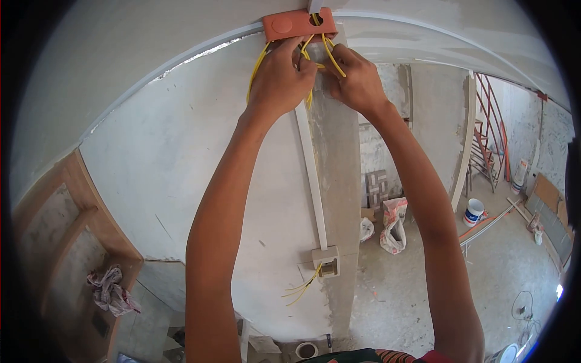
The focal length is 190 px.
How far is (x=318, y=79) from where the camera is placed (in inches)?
11.48

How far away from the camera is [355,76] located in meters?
0.22

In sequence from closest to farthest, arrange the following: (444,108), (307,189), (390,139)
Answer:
1. (390,139)
2. (307,189)
3. (444,108)

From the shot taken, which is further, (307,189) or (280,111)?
(307,189)

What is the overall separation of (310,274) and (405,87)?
2581 mm

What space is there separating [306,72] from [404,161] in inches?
7.75

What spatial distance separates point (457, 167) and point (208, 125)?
7.327 ft

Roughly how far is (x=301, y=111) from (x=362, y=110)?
10.9cm

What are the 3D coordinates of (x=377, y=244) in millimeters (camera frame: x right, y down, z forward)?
(1047, 767, 2172)

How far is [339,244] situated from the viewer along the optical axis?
528mm

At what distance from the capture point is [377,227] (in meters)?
2.41

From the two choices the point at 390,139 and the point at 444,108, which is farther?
the point at 444,108

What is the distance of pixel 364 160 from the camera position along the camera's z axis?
2.54 metres

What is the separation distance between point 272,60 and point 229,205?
185 mm

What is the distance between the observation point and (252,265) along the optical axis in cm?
55.6

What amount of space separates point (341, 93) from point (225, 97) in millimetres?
207

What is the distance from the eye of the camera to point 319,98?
31.2 centimetres

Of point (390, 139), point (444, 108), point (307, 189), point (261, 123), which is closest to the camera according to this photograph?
point (261, 123)

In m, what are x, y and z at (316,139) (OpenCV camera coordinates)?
(0.038, -0.089, 0.354)

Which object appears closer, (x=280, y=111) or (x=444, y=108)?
(x=280, y=111)

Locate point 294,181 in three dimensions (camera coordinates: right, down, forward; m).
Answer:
(-0.005, -0.007, 0.400)

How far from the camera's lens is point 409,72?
73.63 inches

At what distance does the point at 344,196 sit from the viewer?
433 millimetres
